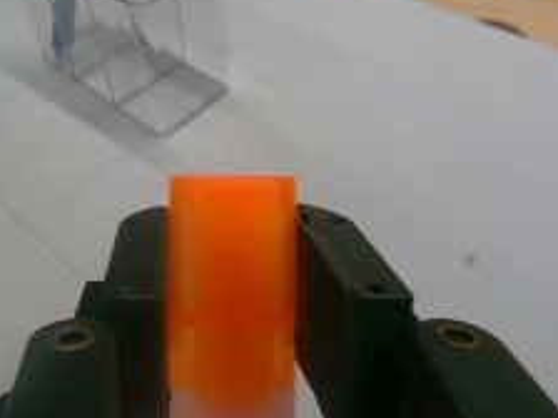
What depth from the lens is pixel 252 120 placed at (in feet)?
1.050

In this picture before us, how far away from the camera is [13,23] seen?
0.377 meters

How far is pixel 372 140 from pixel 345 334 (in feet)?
0.819

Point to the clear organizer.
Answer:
(138, 28)

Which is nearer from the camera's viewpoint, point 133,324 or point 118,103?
point 133,324

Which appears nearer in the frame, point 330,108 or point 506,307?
point 506,307

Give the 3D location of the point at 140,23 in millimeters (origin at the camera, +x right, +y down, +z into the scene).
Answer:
(-65, -87, 247)

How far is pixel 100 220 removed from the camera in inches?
10.69

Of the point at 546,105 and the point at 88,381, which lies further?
the point at 546,105

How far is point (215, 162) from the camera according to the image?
0.299 m

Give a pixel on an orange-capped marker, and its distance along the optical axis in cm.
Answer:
(230, 334), 8.4 cm

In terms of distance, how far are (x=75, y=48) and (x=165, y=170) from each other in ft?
0.310

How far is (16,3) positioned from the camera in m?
0.392

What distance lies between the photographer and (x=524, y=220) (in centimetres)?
28.4

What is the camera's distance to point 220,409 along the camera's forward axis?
3.32 inches

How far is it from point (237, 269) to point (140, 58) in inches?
8.10

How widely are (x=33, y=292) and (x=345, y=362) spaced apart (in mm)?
212

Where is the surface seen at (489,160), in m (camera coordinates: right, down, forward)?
(0.108, -0.025, 0.307)

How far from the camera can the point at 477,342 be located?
7.2cm
